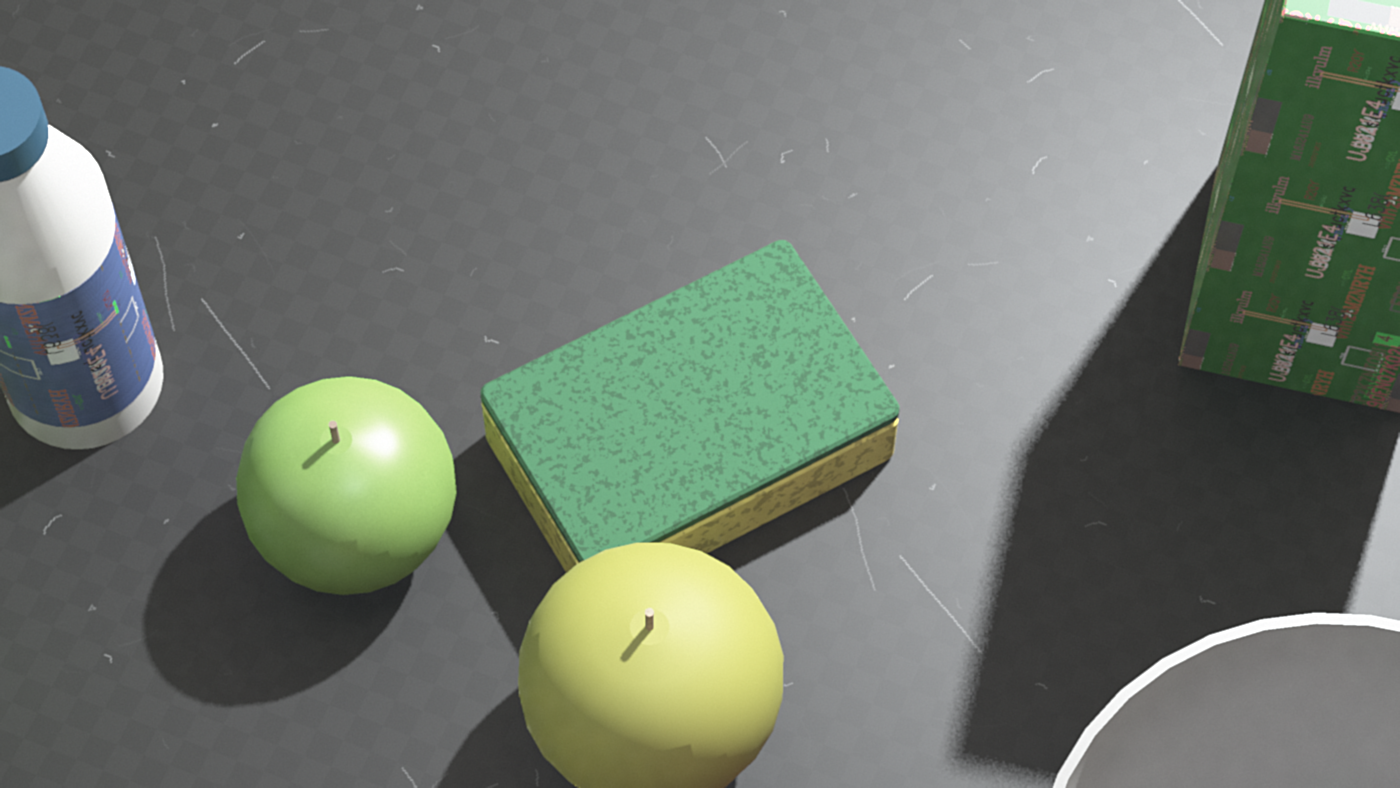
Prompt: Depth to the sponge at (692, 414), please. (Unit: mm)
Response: 938 mm.

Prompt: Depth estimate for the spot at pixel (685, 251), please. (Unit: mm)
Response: 1002 mm.

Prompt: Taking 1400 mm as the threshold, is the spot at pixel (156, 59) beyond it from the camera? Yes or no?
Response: No.

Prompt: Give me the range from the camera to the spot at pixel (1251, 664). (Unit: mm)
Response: 873 mm.

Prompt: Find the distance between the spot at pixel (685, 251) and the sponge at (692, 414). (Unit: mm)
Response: 83 mm.

